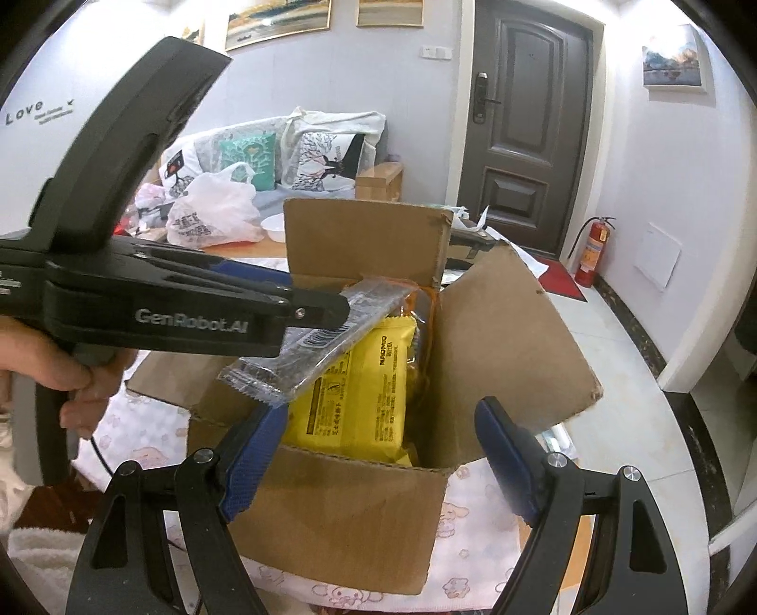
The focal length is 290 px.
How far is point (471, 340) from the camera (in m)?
0.165
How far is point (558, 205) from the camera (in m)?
1.733
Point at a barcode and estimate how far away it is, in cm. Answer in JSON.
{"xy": [319, 338], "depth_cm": 14.8}
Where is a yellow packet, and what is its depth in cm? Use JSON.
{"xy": [350, 413], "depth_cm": 14.1}
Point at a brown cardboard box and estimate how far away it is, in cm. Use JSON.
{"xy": [330, 520], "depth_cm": 10.8}
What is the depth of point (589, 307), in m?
1.412
